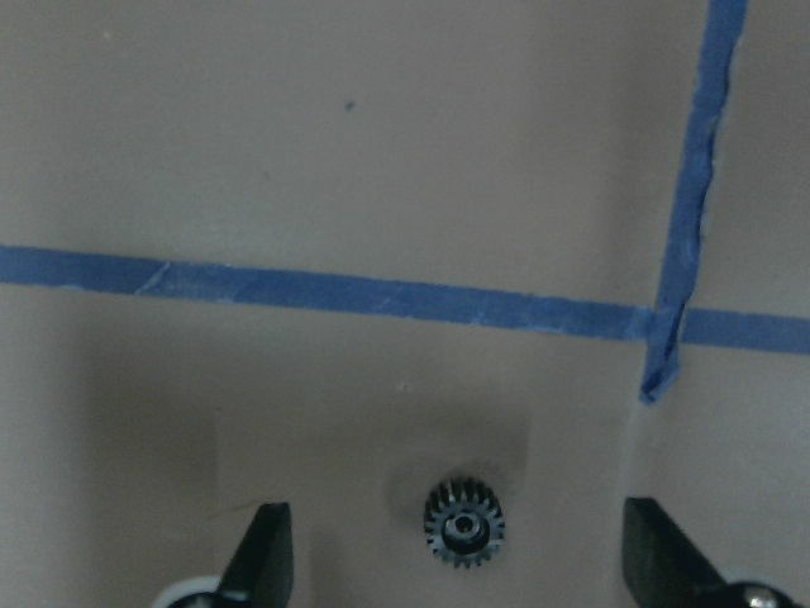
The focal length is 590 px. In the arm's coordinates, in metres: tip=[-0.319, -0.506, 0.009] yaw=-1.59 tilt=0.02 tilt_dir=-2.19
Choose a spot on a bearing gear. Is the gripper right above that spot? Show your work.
Bearing gear: at (465, 522)
Where the gripper would land: (453, 516)
Gap right in the image ~ 0.003 m
Gap up in the image ~ -0.002 m
Image right, in the arm's axes = (cos(yaw), sin(yaw)) = (cos(-1.59), sin(-1.59)) = (-0.019, -1.000)
Image up, in the arm's axes = (-sin(yaw), cos(yaw)) = (1.000, -0.019)
Move = gap right * image right + gap up * image up = 0.003 * (-0.019, -1.000) + (-0.002) * (1.000, -0.019) = (-0.002, -0.003) m
Target = tip + move = (-0.319, -0.506) + (-0.002, -0.003) = (-0.321, -0.509) m
Length of the move = sqrt((-0.002)**2 + (-0.003)**2) = 0.004 m
Lined up (within 0.02 m)? 0.004 < 0.02, so yes
